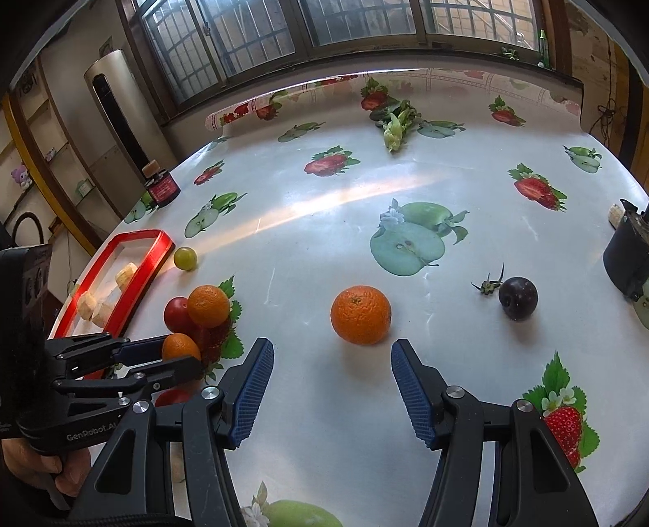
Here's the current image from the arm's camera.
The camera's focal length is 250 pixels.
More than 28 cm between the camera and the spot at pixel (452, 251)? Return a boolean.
False

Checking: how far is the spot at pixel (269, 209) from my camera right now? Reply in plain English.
About 28.1 cm.

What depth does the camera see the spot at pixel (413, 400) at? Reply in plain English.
8.2 cm or so.

